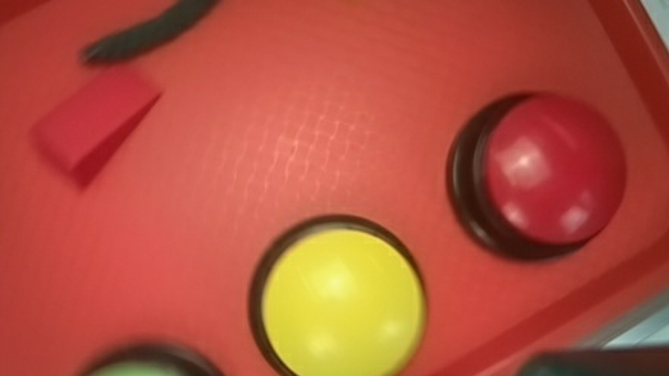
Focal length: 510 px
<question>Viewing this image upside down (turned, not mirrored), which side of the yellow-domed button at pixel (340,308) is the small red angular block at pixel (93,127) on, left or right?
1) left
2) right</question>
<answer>2)</answer>
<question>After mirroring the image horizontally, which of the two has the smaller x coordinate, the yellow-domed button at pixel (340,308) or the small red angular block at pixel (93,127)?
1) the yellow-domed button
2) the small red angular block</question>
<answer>1)</answer>
